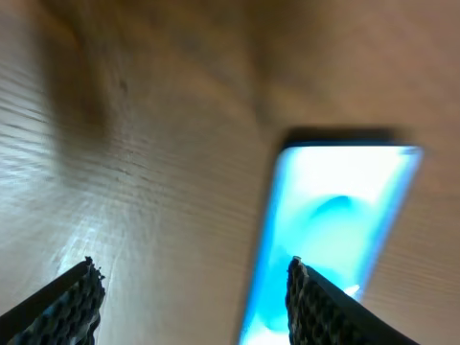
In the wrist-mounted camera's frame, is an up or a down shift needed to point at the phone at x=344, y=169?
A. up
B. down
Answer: A
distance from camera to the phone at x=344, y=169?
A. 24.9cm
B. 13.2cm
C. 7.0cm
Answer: B
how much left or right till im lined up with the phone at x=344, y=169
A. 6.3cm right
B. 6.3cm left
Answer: A
